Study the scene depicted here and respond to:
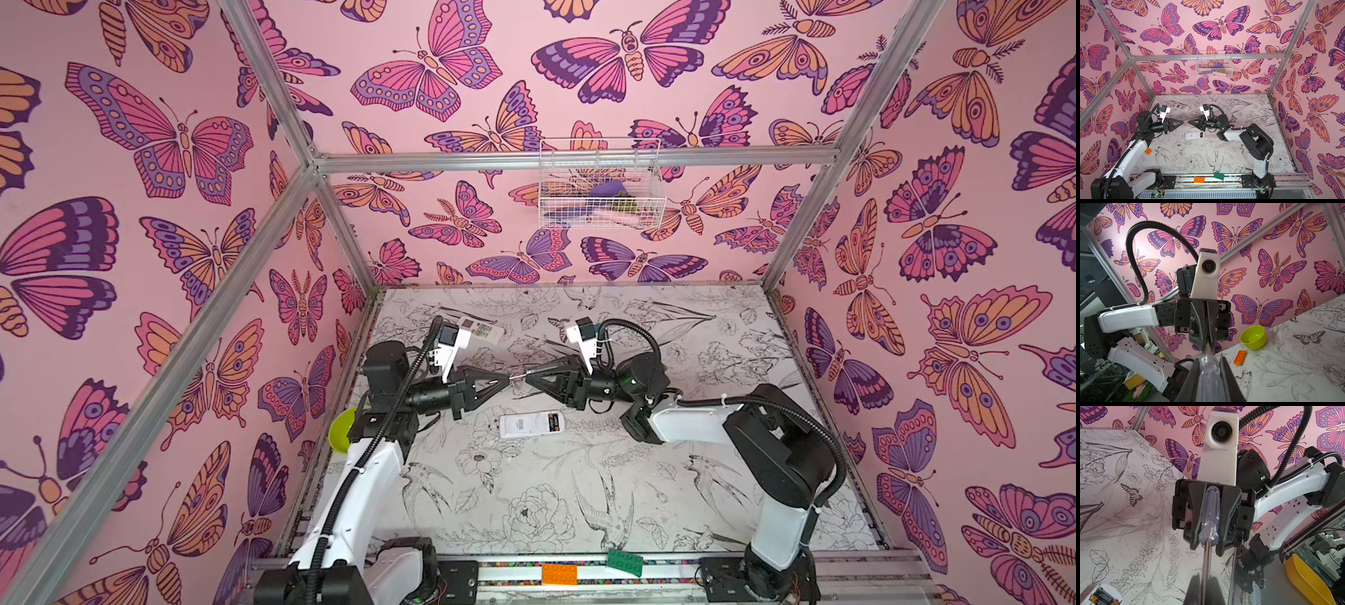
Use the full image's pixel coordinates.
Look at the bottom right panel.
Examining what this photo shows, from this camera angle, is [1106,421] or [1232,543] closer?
[1232,543]

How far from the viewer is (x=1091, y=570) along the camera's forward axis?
0.302 m

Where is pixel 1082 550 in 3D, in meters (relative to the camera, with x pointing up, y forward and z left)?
(-0.083, 0.311, 0.259)

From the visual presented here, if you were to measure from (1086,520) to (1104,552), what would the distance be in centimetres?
8.3

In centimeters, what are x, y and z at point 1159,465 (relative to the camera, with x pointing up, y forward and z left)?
(17.4, 71.7, 24.6)

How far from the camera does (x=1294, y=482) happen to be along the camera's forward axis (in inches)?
13.48

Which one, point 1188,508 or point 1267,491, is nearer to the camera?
point 1188,508

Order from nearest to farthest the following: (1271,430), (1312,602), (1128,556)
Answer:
(1128,556), (1271,430), (1312,602)

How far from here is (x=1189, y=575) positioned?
44.6 centimetres

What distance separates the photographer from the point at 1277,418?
0.690m

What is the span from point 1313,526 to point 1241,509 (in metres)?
0.780

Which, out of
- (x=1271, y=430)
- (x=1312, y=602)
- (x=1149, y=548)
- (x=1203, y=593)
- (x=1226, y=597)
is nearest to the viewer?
(x=1203, y=593)

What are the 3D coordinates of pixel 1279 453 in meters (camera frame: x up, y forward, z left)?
(0.226, 0.740, -0.303)

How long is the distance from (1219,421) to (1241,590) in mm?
518

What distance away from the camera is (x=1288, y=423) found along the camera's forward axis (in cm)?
68.8

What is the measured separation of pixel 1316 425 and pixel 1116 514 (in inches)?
31.63

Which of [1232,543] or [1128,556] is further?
[1128,556]

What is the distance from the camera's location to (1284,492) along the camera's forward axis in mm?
342

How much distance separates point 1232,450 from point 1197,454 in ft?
2.250

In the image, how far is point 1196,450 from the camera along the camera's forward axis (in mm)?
815

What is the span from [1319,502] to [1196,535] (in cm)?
38.4

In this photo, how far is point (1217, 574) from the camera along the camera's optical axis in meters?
0.518

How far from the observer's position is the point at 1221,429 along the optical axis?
0.541 ft
